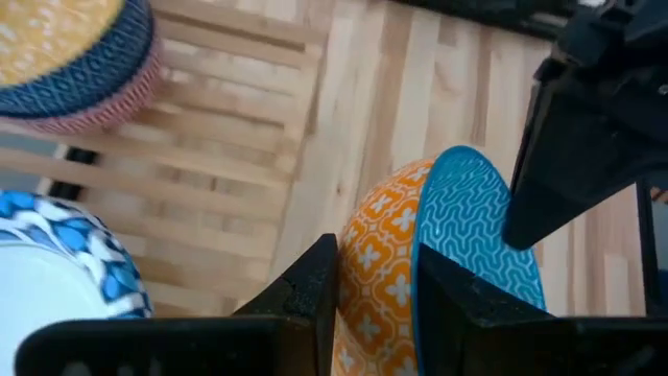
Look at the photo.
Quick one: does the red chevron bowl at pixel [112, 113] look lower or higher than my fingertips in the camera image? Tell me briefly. In the camera image, the red chevron bowl at pixel [112, 113] appears higher than the fingertips.
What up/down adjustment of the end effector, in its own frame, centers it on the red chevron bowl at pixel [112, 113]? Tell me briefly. Go 3.0 centimetres up.
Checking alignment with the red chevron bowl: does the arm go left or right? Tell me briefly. Left!
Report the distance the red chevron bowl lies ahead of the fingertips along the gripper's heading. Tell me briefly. About 11.9 centimetres along the axis.
